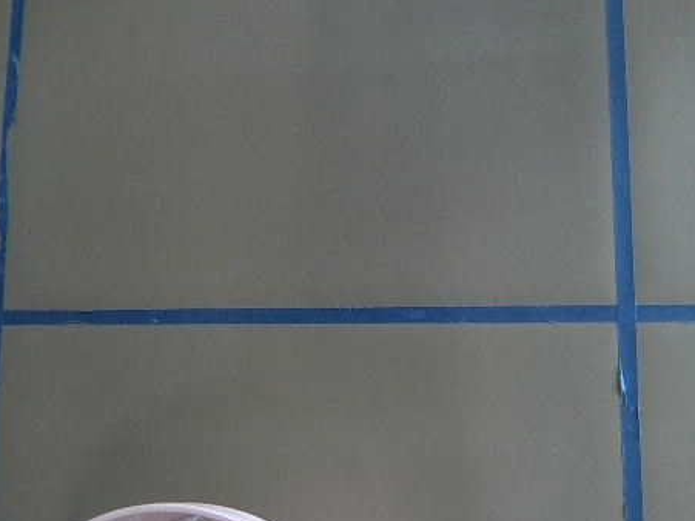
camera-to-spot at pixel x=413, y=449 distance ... 42.4 centimetres
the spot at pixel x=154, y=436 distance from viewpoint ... 45.5 centimetres
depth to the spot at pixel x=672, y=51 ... 42.1 centimetres
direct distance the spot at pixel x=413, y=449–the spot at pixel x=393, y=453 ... 1.2 centimetres
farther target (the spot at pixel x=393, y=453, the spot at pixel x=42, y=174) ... the spot at pixel x=42, y=174
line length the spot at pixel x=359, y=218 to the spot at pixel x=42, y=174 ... 22.2 centimetres
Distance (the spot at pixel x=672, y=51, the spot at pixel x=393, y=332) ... 23.7 centimetres
